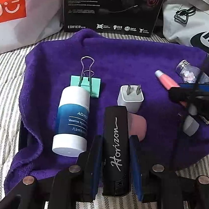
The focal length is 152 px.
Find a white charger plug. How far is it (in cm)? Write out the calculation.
Pixel: (129, 99)
Opposite edges: (118, 95), (143, 101)
Size in pixels = √((143 − 118)² + (101 − 95)²) = 26 px
Actual size ≈ 3.1 cm
Distance = focal length × actual size / size in pixels = 152 × 3.1 / 26 = 18.1 cm
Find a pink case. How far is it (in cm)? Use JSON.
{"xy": [139, 125], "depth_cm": 17.3}
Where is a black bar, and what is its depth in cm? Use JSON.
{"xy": [116, 147], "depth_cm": 11.3}
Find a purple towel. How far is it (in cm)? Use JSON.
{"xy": [129, 58], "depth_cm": 26.8}
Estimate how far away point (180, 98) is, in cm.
18.8
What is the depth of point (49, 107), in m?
0.187
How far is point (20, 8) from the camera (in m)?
0.173
